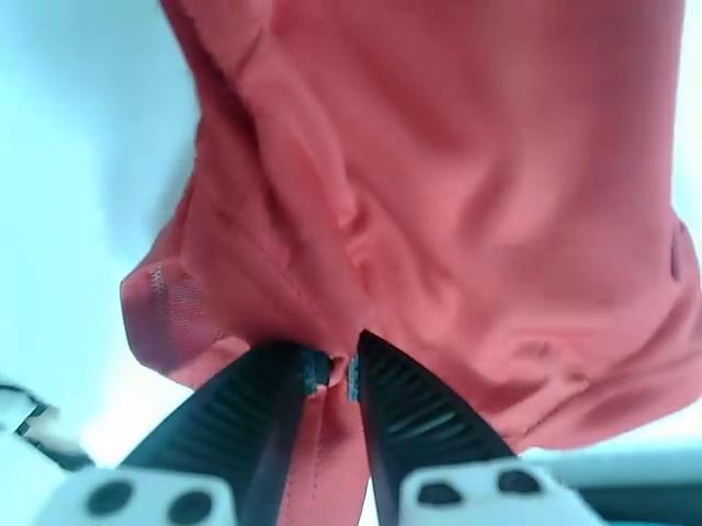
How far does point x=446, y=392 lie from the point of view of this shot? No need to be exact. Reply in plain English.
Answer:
Roughly 4 inches from the viewpoint.
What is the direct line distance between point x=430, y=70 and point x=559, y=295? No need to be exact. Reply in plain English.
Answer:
Just about 3 inches.
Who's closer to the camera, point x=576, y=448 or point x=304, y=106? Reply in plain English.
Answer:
Should be point x=304, y=106.
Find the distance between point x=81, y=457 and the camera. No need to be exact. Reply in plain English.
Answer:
10 inches or so.
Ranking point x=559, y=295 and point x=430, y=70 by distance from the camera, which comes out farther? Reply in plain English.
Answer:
I'd go with point x=559, y=295.
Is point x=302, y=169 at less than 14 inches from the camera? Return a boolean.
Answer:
True
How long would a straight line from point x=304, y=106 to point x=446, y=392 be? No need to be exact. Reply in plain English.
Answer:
About 4 inches.
